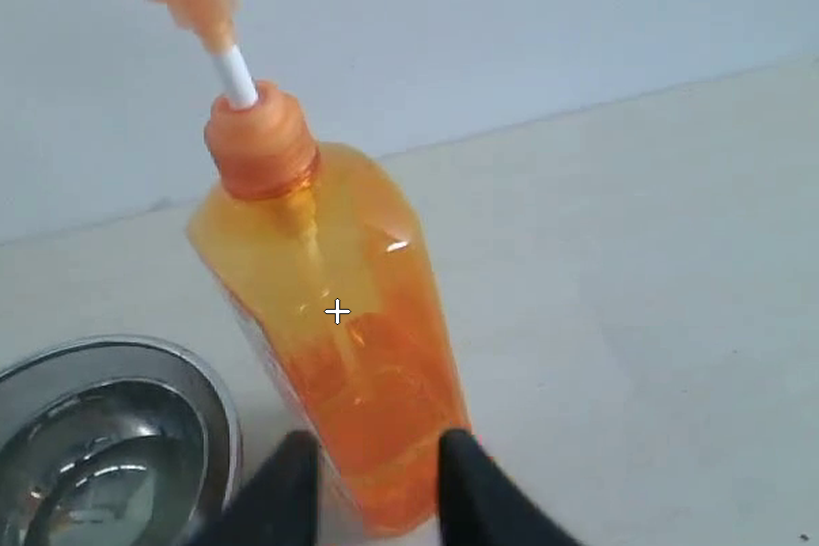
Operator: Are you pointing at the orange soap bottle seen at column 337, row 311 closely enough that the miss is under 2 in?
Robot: yes
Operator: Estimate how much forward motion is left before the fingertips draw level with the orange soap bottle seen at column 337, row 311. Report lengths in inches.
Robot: 4.8 in
